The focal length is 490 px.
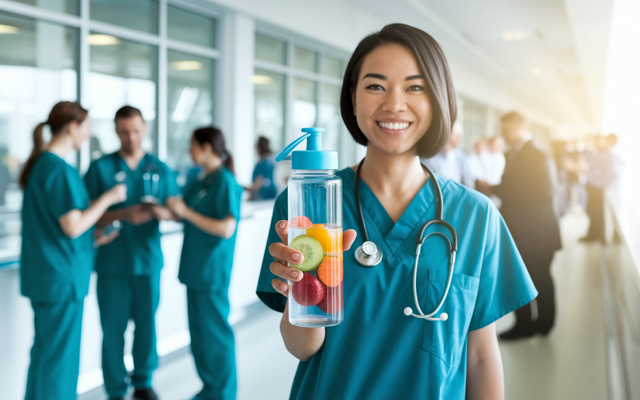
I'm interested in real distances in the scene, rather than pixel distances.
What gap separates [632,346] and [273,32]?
4.09m

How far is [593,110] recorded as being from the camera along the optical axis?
17.3m

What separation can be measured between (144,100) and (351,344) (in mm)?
3375

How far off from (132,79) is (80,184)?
162 centimetres

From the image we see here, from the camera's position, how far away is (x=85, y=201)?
2.30 meters

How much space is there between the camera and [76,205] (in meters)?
2.19

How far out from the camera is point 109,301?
2562 mm

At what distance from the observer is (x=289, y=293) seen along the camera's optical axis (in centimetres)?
78

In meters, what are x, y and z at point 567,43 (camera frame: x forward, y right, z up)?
(8.03, 4.03, 2.55)

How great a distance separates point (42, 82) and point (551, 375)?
357cm

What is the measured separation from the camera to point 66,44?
3141mm

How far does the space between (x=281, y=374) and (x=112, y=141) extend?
6.56 ft

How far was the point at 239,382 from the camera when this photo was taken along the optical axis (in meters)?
2.85

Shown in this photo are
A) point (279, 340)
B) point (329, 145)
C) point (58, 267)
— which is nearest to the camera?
point (58, 267)

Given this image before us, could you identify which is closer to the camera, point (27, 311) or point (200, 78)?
point (27, 311)

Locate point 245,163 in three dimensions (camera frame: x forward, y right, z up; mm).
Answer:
(4570, -694, 341)

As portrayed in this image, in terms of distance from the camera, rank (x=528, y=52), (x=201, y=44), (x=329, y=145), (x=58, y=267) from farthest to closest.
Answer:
(x=528, y=52) > (x=329, y=145) > (x=201, y=44) > (x=58, y=267)

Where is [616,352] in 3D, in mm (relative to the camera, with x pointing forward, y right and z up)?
(3287, 1979, -1020)

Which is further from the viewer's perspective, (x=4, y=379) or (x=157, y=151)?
(x=157, y=151)

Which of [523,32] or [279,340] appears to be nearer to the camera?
[279,340]

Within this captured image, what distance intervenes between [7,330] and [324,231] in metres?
2.21

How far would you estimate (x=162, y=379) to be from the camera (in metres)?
2.88

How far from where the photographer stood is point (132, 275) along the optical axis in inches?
101
